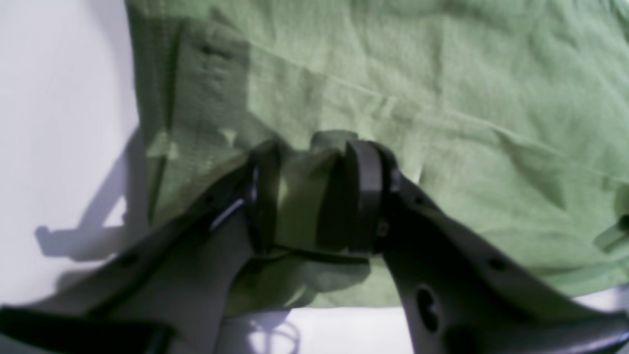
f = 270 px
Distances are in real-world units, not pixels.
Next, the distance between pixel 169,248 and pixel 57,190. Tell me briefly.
I'd say 9.2 cm.

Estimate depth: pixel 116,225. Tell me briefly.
It's 11.9 cm away.

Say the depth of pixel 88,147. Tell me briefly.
Looks like 11.2 cm.

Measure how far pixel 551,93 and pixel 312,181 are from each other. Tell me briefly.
Looks like 15.3 cm.

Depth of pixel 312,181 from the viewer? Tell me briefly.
I'd say 12.4 cm.

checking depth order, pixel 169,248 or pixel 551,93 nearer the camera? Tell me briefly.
It looks like pixel 169,248 is nearer.

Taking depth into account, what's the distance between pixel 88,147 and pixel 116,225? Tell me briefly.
Roughly 3.6 cm.

